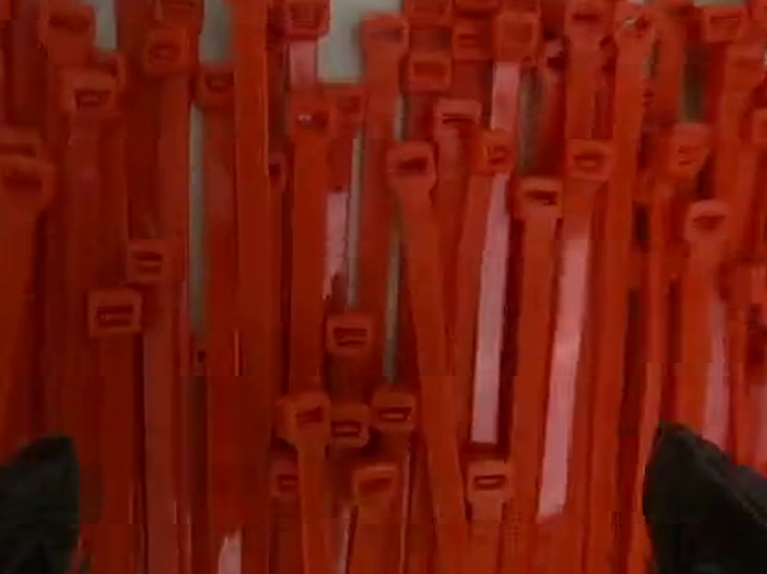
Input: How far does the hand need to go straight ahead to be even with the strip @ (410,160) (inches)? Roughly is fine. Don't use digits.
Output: Two inches
